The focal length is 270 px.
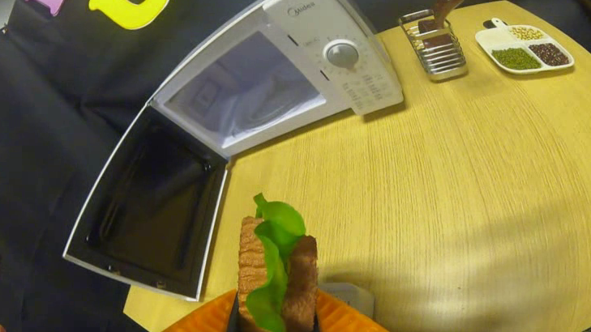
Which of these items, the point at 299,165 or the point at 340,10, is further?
the point at 299,165

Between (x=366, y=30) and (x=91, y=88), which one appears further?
(x=91, y=88)

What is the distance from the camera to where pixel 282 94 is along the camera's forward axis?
1.613ft

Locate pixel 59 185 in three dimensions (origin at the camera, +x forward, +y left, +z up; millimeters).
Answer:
(867, 1123, -82)

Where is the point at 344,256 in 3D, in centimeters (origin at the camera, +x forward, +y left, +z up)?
(28.9, -6.1, -12.0)

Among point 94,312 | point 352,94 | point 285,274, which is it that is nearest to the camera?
point 285,274

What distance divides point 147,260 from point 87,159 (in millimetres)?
1091

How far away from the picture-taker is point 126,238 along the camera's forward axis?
31.8 centimetres

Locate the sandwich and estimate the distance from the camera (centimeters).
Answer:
(277, 283), 10.6 centimeters

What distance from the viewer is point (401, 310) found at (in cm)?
21.0

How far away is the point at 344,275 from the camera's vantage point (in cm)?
27.3

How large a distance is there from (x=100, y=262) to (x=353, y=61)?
0.466 metres

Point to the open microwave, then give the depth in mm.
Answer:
(277, 81), 468 mm

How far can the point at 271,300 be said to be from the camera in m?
0.101

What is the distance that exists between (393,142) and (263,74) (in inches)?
10.62

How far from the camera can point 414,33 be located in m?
0.309

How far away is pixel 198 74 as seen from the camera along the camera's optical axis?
0.372 metres

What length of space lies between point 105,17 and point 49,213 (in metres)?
0.991

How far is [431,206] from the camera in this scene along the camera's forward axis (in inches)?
10.31
